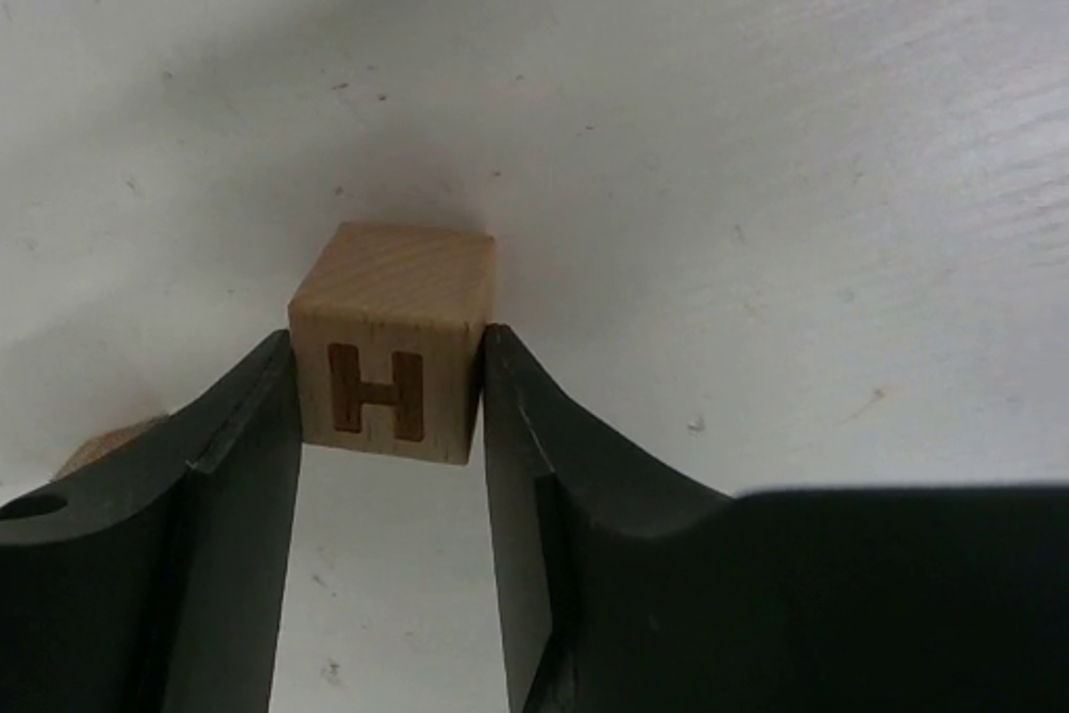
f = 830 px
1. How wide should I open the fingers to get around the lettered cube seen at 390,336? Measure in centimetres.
3.1cm
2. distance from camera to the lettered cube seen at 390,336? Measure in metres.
0.132m
